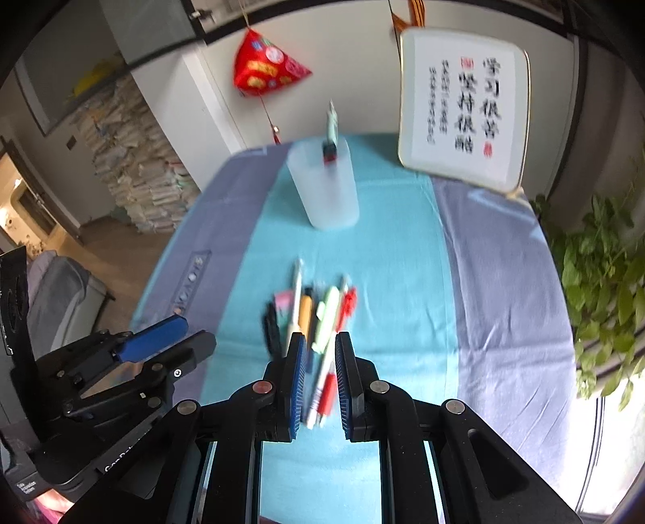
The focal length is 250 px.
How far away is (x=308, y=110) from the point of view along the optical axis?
590mm

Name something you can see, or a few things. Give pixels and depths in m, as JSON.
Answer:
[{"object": "pens", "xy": [327, 318], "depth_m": 0.232}]

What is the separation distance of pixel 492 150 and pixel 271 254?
1.117 feet

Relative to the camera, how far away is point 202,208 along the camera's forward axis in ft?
1.356

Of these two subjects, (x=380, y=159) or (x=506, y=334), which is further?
(x=380, y=159)

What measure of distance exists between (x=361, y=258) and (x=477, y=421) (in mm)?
229

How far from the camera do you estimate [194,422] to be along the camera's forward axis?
5.8 centimetres

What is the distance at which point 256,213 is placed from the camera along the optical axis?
363 mm

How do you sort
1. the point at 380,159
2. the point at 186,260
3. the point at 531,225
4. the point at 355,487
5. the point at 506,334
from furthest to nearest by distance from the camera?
the point at 380,159 > the point at 186,260 > the point at 531,225 > the point at 506,334 > the point at 355,487

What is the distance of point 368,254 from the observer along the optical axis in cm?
27.6

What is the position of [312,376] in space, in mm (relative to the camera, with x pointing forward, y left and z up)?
(213, 7, -92)

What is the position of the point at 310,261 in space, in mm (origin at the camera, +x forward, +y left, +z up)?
(289, 12, 16)

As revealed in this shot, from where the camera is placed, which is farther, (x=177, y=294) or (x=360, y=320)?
(x=177, y=294)

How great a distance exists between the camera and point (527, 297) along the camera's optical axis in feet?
0.644

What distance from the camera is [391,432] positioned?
5.7cm

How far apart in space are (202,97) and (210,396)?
74.5cm

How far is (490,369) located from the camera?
0.173 m

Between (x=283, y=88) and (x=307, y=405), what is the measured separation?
2.358 ft
